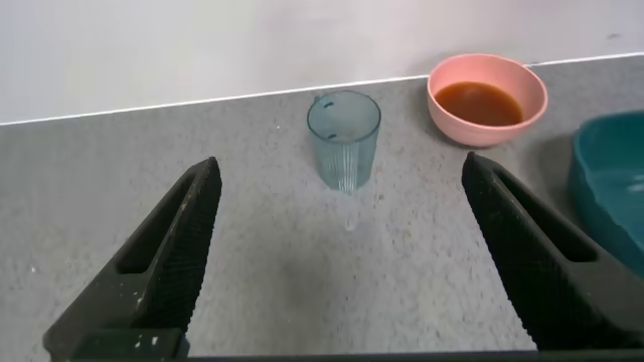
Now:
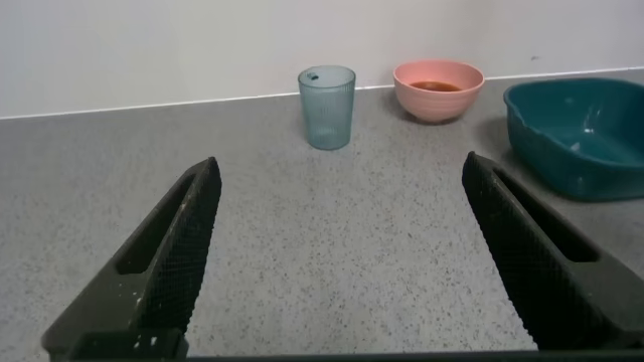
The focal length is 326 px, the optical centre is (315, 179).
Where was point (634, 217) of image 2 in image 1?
out of view
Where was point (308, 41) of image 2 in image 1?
[319, 29]
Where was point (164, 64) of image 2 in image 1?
[145, 63]
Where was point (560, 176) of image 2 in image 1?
[631, 268]
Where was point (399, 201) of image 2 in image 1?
[428, 279]
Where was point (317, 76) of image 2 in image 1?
[331, 103]
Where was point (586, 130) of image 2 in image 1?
out of view
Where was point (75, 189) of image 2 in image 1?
[68, 244]
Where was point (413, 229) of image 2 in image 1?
[441, 325]
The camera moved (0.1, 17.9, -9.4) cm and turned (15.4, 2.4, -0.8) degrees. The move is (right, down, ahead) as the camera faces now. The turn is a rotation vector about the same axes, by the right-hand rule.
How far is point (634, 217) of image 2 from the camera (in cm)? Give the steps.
Same point in image 1: out of view, so can't triangulate
Estimated depth ≈ 37.3 cm
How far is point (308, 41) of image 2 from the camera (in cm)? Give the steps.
Same point in image 1: (319, 29)
Lens distortion: small
With the camera's turn undone = (319, 29) rotated by (-15.4, -2.4, 0.8) degrees = (307, 126)
Parallax in y = 126 - 41 = 85 px
Pixels from centre = 126 - 179 = -53 px
Depth = (focal length × move down - pixels from centre × move ahead) / parallax = (326 × 17.9 - (-53) × (-9.4)) / 85 = (5835.4 - 498.2) / 85 = 5337.2 / 85 = 62.8 cm
